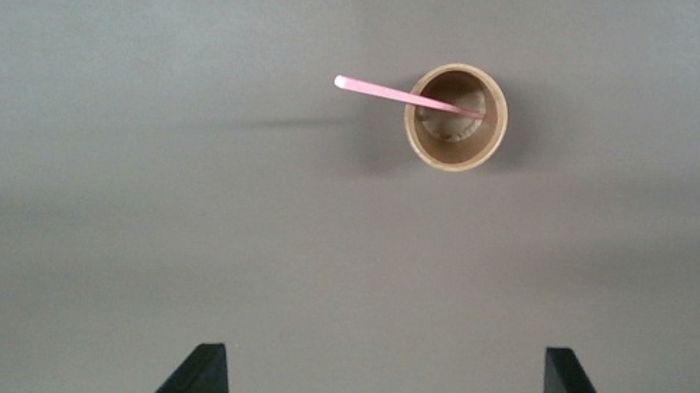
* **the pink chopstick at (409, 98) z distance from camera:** 423mm
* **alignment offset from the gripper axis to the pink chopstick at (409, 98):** right: 0mm, up: 79mm
